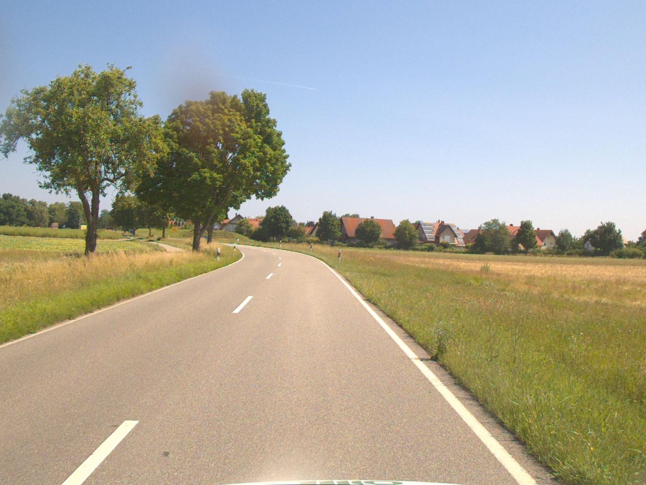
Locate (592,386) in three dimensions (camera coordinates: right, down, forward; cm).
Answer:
(255, 130, 619)

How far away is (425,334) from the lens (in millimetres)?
9842

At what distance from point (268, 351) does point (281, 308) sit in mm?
5602

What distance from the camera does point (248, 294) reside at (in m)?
18.1

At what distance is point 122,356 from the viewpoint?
854 cm

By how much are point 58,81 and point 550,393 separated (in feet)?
81.7

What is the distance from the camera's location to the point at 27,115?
2426 cm

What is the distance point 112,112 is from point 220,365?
21.1m

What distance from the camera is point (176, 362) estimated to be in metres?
8.08

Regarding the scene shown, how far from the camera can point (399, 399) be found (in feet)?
20.6

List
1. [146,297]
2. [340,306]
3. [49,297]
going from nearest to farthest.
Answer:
[49,297], [340,306], [146,297]

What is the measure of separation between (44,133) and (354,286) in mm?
12898

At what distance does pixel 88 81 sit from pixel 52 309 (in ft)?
52.2

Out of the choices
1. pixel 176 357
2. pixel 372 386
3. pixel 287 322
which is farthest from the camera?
pixel 287 322

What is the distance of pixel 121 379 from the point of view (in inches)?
283

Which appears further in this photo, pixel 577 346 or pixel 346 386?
pixel 577 346

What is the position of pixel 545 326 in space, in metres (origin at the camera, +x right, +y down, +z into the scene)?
(3.58, 1.29, 10.55)

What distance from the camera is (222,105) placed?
47.7 m

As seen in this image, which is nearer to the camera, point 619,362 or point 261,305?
point 619,362

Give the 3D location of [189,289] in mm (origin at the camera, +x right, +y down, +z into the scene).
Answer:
(-4039, 1361, 19716)

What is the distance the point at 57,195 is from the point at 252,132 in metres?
24.4

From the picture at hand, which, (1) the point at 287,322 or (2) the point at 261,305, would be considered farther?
(2) the point at 261,305

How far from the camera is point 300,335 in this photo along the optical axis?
10.4 meters
